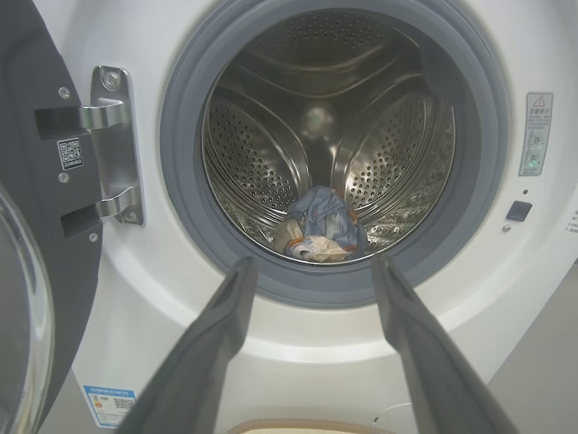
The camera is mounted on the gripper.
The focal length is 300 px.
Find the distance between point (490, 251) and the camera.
Approximately 31.4 cm.

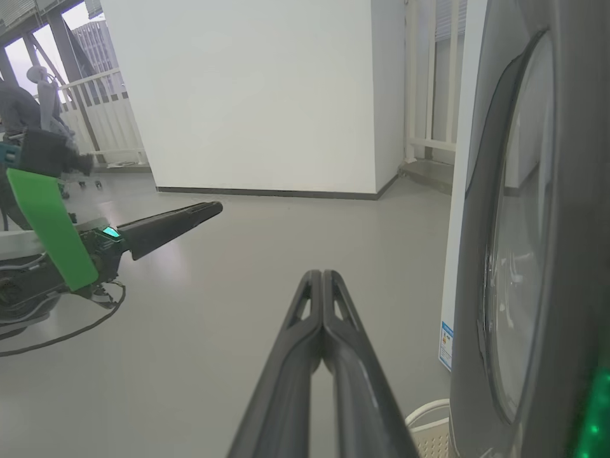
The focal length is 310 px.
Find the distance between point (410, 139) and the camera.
Approximately 195.3 cm.

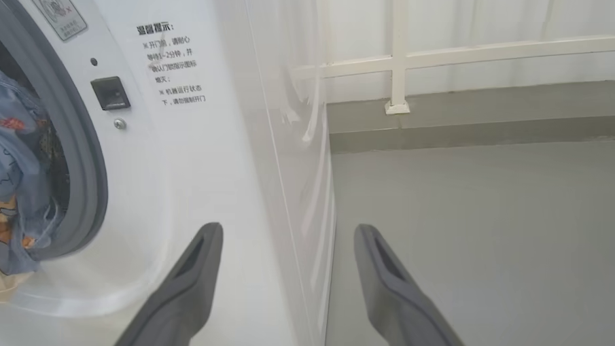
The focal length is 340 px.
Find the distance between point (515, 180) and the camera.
Approximately 86.2 cm.

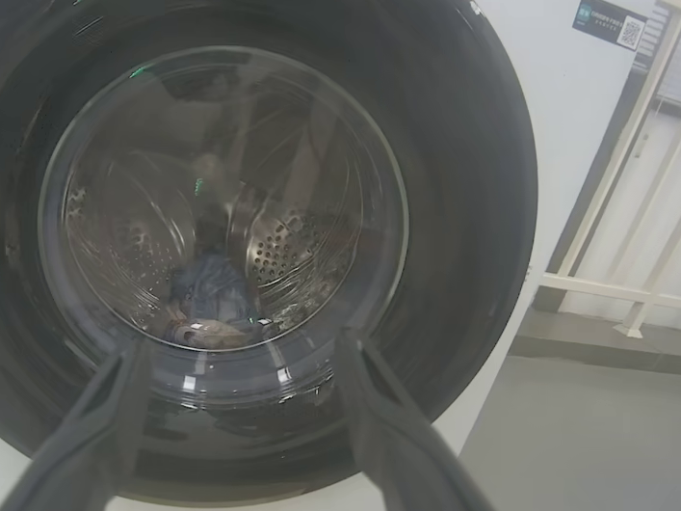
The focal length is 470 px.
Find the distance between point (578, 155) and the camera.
Approximately 43.6 cm.

